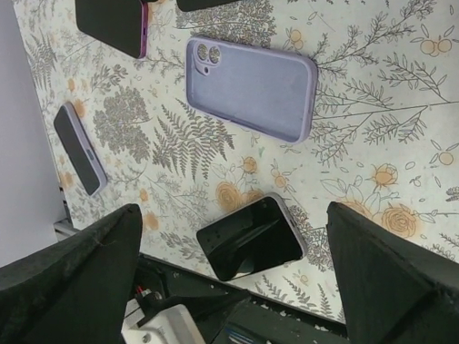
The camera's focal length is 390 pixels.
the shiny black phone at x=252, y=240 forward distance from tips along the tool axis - 4.8 inches
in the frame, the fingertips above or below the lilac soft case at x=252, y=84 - below
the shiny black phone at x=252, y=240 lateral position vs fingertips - 0.7 inches right
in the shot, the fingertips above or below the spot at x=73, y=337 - above
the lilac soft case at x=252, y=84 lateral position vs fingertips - 0.6 inches right
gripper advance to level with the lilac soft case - 8.2 inches
